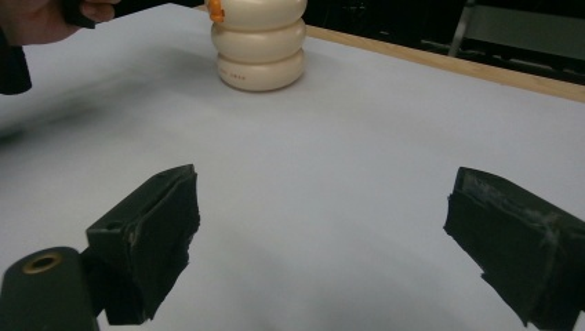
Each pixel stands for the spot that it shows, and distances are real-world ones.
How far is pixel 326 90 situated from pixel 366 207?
16.7 centimetres

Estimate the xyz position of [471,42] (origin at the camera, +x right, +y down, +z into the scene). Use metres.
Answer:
(0.926, -0.637, 1.539)

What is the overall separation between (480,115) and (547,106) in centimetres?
7.5

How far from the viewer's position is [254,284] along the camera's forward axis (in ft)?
0.56

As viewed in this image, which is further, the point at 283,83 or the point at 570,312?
the point at 283,83

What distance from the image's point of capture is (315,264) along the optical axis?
0.18 m

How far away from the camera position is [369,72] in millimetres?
365

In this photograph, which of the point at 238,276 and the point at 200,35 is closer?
the point at 238,276

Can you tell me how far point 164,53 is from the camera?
0.42 m

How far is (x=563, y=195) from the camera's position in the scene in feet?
0.71

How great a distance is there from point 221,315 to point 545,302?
0.467ft

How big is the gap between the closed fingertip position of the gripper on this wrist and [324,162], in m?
0.14

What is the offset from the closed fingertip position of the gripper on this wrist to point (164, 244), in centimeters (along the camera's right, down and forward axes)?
(-3.9, 1.3, -4.1)

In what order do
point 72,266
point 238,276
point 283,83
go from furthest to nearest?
point 283,83, point 238,276, point 72,266

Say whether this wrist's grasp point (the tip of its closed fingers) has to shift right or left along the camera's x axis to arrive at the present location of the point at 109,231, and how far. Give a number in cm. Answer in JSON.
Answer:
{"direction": "left", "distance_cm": 4.4}

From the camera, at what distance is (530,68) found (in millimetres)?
1658

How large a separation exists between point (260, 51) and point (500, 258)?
0.27 meters

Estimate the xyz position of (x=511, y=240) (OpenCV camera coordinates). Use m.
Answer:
(0.051, 0.018, 0.070)

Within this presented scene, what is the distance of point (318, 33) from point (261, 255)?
441mm

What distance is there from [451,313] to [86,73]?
447 mm

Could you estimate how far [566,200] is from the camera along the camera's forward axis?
21.2cm

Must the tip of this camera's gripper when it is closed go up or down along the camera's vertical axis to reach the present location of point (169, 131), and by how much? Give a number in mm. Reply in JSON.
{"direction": "up", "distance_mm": 38}

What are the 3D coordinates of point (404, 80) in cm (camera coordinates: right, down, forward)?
(13.1, -9.8, 34.8)

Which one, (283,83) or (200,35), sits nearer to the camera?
(283,83)

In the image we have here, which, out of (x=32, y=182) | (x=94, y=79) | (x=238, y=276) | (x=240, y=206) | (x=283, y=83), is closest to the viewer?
(x=238, y=276)

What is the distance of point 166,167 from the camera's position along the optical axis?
0.24 metres

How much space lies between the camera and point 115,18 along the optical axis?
1.757ft
